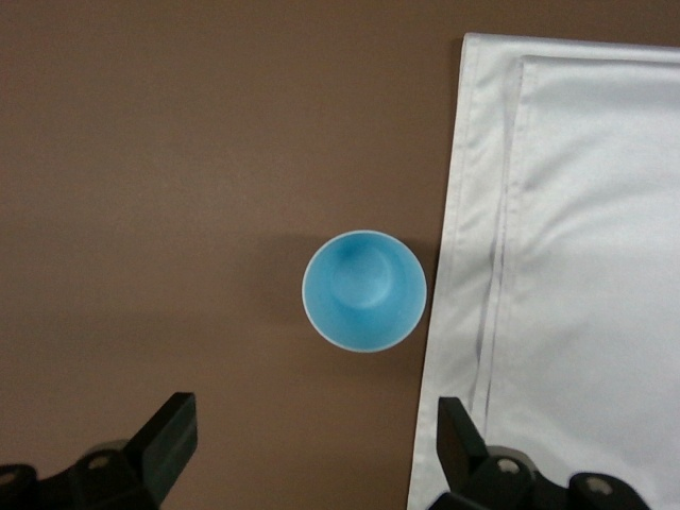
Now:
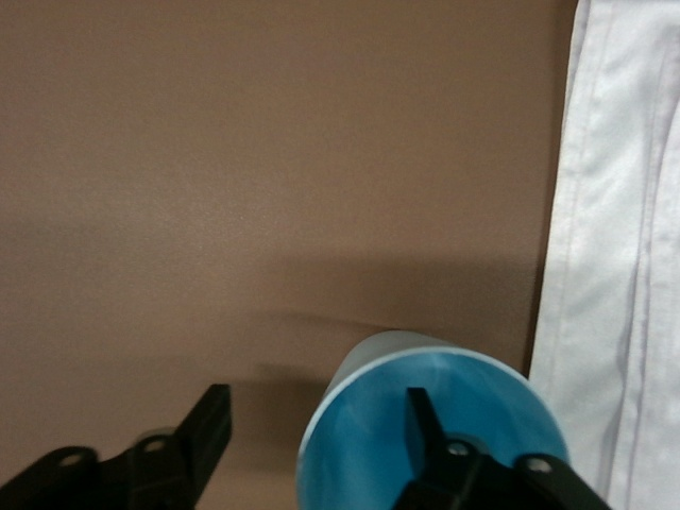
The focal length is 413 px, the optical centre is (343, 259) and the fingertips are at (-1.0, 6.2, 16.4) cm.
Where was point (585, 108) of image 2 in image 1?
[468, 107]
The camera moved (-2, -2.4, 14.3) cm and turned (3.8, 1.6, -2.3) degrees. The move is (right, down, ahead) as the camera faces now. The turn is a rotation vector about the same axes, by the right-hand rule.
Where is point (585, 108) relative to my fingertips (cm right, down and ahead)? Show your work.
Same point in image 1: (468, 107)
Lens distortion: small
Corrected for the turn = (468, 107) rotated by (-3.8, -1.6, 2.3) degrees = (458, 143)
Parallax in x = 458 − 585 = -127 px
Pixels from centre = 458 − 343 = 115 px
Depth = (focal length × move right − pixels from centre × move ahead) / parallax = (413 × (-2) − 115 × 14.3) / (-127) = (-826 − 1644.5) / (-127) = -2470.5 / (-127) = 19.5 cm
Right of the camera ≈ 11.6 cm
Down from the camera ≈ -7.2 cm
From the fingertips = (right, down, depth) − fingertips = (11.6, -7.2, 19.5) − (-1.0, 6.2, 16.4) = (12.6, -13.4, 3.1) cm
Between the fingers? no
